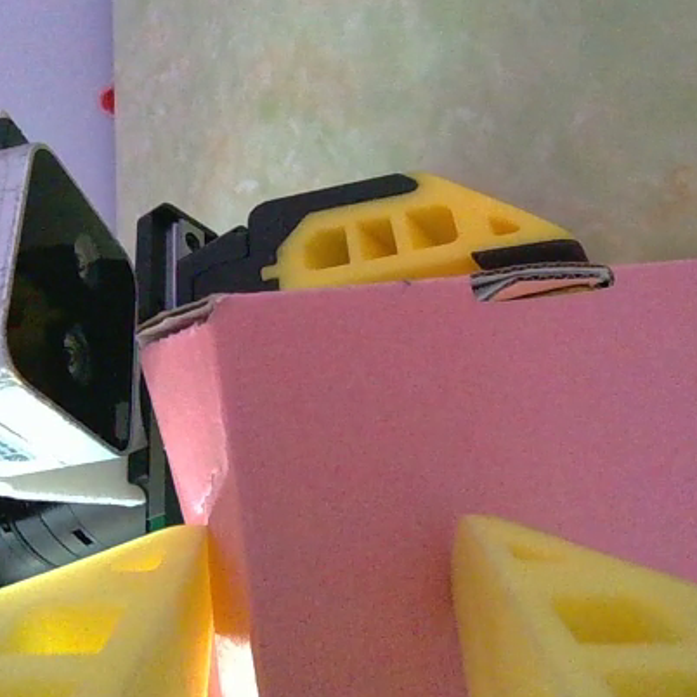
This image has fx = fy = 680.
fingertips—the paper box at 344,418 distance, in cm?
2.0
